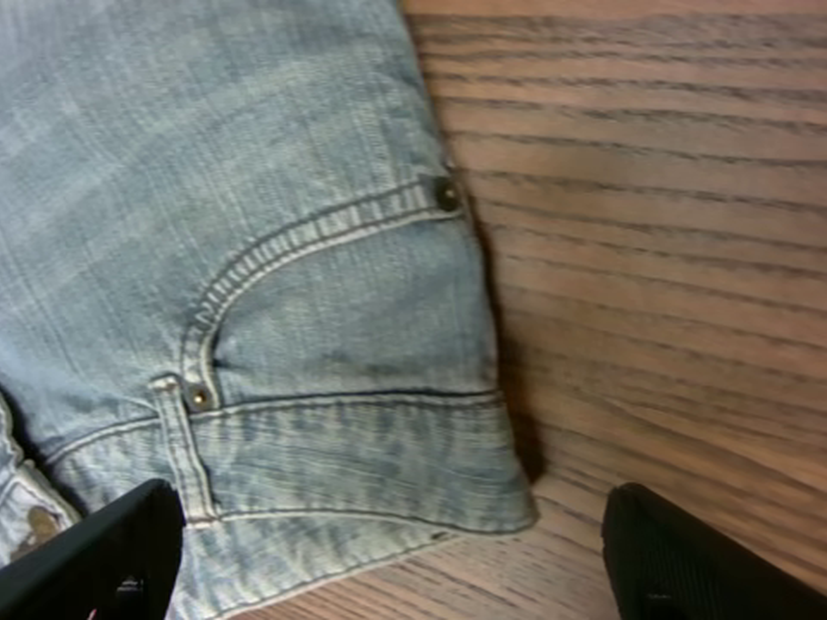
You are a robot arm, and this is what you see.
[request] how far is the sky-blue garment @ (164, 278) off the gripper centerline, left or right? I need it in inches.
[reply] left by 3.0
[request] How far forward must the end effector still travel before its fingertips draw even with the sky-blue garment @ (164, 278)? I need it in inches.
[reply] 3.9
